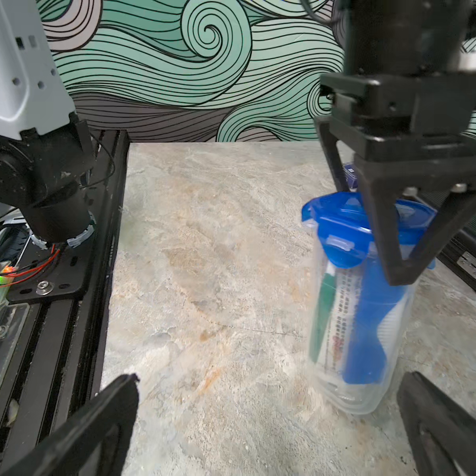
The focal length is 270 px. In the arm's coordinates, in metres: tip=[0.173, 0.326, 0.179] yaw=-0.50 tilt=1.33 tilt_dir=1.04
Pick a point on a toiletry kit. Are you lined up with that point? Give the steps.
Toiletry kit: at (341, 325)
Where the gripper would land, going straight down: below the image
Error right in the image: about 0.059 m
Error up in the image: about 0.061 m
Image right, in the arm's axes = (cos(yaw), sin(yaw)) = (cos(-0.50), sin(-0.50)) = (0.878, -0.479)
Image up, in the arm's axes = (-sin(yaw), cos(yaw)) = (0.479, 0.878)
Move = error right * image right + error up * image up = 0.059 * (0.878, -0.479) + 0.061 * (0.479, 0.878) = (0.081, 0.025) m
Goal = tip + move = (0.173, 0.326) + (0.081, 0.025) = (0.254, 0.351) m
Length of the move = sqrt(0.081^2 + 0.025^2) = 0.085 m
Lined up (within 0.02 m)? 0.085 >= 0.02, so no
